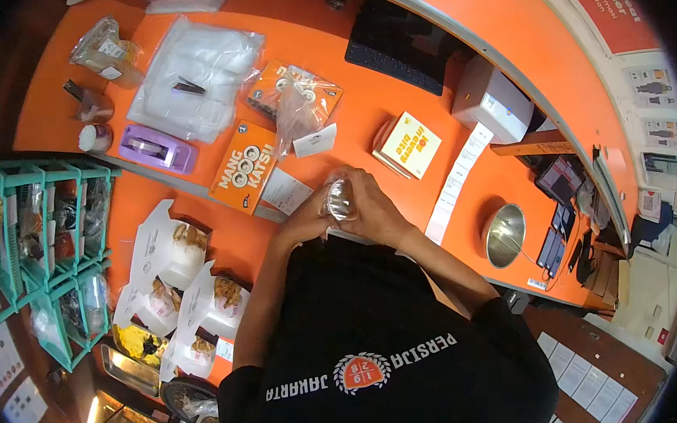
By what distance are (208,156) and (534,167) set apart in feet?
3.296

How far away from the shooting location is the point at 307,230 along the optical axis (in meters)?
0.440

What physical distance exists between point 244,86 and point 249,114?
8.0 centimetres

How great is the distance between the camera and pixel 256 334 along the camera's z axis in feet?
1.217

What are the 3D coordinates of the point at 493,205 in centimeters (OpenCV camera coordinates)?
(51.1, -2.4, 69.4)

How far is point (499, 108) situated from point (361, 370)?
0.605 metres

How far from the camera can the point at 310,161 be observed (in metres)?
0.552

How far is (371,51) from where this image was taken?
21.23 inches

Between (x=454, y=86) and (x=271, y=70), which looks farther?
(x=454, y=86)

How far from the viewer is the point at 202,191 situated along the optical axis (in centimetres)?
51.0

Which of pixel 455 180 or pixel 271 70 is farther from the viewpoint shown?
pixel 455 180

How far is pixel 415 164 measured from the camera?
1.651 ft

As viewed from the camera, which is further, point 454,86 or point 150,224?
point 454,86

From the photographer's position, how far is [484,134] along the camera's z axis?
1.796 ft

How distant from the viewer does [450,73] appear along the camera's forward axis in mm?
581

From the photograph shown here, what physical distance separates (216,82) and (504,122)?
694 millimetres

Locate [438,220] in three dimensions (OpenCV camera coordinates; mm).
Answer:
(273, 23, 630)

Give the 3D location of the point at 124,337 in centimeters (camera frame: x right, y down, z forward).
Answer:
(-79.2, 46.0, 55.1)

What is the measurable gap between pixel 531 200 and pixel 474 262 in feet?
1.129

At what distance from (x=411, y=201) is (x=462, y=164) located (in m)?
0.180

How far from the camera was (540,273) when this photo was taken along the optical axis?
2.550ft
